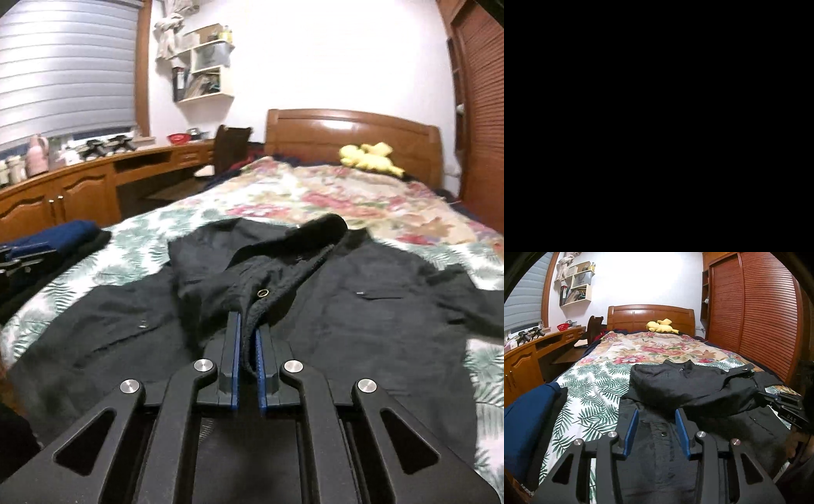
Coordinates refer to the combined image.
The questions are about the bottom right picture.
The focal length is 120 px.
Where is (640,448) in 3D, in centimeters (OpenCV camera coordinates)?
(-3.0, 11.8, 18.3)

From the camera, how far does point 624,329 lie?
1.58 metres

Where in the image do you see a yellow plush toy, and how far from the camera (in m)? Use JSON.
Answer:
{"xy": [661, 326], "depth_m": 1.627}

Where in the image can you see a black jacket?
[688,385]

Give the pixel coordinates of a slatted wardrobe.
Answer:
(755, 319)

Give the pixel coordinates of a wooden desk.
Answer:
(528, 357)

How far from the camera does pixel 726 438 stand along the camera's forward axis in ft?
0.74

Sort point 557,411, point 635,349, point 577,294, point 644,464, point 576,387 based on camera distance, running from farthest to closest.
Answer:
point 577,294 → point 635,349 → point 576,387 → point 557,411 → point 644,464

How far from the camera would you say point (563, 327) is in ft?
3.97

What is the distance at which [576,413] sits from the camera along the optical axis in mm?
276

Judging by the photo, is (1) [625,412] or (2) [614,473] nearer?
(2) [614,473]

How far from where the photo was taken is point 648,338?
1.46 metres

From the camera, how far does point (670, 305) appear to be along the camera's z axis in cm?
175.1

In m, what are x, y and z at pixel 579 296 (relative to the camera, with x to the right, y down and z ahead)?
(-1.259, -1.351, 1.217)

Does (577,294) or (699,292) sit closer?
(577,294)

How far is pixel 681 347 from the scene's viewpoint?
1.14m

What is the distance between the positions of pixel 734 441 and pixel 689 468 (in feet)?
0.45

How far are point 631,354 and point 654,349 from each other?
249mm

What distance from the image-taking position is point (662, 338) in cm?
147.9

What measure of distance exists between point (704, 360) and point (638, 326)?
1299 millimetres

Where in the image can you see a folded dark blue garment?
(527, 417)

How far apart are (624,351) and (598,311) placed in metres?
1.35

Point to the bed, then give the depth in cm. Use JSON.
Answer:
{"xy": [596, 387], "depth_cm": 40.1}
